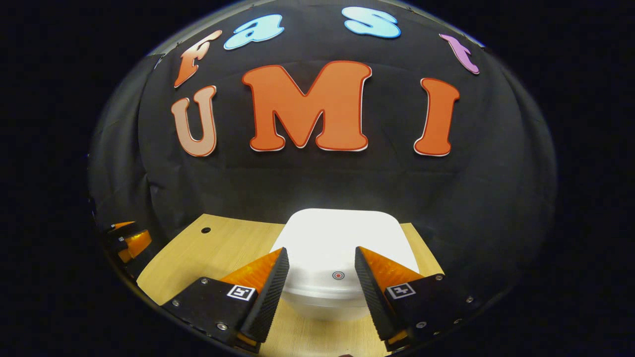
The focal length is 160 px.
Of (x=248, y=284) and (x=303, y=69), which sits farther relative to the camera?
(x=303, y=69)

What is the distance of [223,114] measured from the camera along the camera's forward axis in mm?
354

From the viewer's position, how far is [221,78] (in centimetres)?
28.8

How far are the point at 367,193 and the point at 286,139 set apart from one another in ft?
0.939

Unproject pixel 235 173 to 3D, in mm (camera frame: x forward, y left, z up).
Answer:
(458, 265, 32)

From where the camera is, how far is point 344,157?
396mm

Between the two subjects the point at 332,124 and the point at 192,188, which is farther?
the point at 192,188

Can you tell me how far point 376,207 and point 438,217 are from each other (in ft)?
0.945

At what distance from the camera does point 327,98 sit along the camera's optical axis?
314 mm

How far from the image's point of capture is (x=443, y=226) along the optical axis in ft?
1.573

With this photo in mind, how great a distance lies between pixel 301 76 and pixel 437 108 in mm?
357

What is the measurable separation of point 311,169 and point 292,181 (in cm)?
7.3

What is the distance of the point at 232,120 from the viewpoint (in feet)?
1.191

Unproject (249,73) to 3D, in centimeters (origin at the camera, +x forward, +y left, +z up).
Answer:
(28.5, 17.6, 31.7)

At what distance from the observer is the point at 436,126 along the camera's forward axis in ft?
1.025

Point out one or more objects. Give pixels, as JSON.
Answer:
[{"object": "garbage bin", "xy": [342, 243]}]

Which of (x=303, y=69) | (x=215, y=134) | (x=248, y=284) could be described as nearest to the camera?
(x=248, y=284)

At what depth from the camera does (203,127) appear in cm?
37.6
